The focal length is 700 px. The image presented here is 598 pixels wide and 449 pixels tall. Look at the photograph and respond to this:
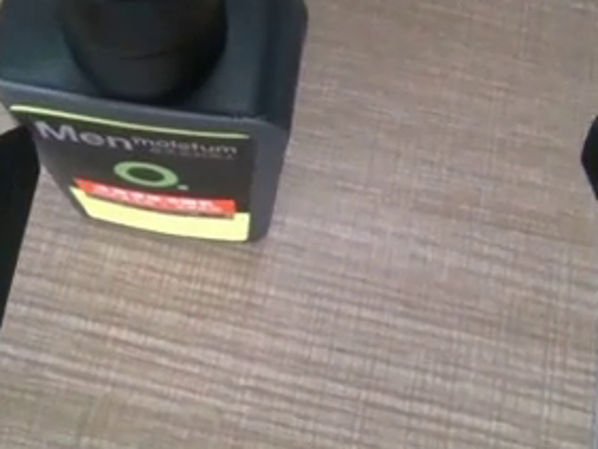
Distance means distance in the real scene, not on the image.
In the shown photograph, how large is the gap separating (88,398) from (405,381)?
100mm

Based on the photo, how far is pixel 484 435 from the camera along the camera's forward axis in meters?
0.227

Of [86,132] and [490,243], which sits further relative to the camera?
[490,243]

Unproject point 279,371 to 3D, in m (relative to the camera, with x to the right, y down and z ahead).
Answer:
(-0.007, 0.046, 0.224)

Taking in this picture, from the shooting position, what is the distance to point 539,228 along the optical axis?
0.249 m

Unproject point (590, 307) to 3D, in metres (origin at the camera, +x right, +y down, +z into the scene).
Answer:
(0.098, 0.028, 0.244)

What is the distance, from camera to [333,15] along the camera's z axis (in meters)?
0.263

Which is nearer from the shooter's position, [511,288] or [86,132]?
[86,132]

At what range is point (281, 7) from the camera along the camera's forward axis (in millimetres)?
154

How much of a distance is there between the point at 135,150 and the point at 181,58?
0.119 feet

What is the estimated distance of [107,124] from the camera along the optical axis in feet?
0.493

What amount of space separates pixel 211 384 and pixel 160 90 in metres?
0.111

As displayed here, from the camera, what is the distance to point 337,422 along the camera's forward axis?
0.728 ft

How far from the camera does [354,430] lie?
22.2 cm

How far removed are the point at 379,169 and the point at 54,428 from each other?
13.7 cm

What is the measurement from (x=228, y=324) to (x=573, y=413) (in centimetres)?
11.5

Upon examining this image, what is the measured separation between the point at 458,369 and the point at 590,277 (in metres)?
0.058

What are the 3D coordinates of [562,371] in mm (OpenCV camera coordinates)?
(86, 48, 236)

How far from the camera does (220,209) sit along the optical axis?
19.9 cm

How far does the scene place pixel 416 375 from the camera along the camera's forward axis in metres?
0.229
